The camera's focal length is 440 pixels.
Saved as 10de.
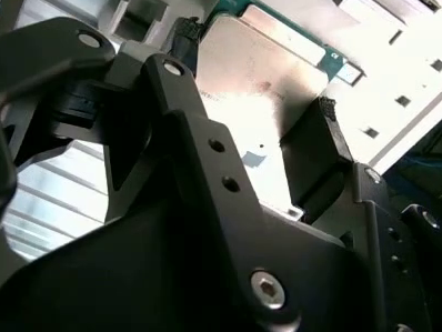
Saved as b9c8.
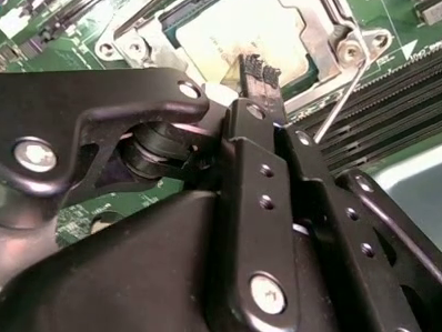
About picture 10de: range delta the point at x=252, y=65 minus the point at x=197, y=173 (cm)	6.1
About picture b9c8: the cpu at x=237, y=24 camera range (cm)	16.5
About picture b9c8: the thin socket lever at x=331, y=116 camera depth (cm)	17.3
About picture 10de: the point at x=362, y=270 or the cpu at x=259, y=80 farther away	cpu at x=259, y=80
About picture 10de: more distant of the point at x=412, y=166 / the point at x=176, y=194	point at x=412, y=166
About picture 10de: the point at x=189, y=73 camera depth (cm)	11.5
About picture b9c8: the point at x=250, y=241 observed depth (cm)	7.6
